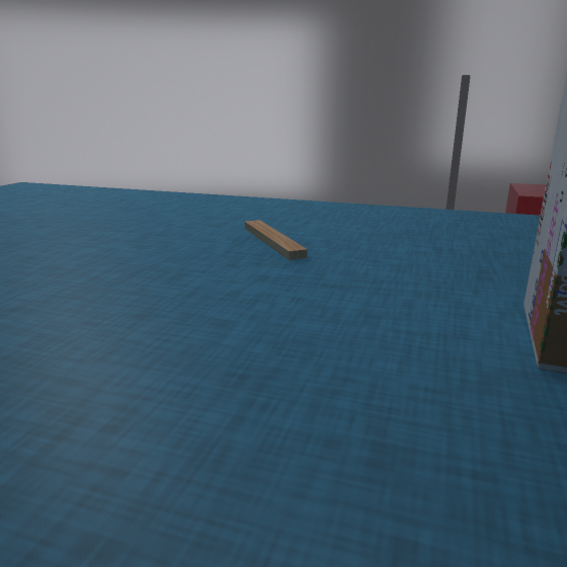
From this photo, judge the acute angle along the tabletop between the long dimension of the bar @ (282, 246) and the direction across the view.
68 degrees

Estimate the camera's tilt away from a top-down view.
70 degrees

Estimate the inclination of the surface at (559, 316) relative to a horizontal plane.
90 degrees

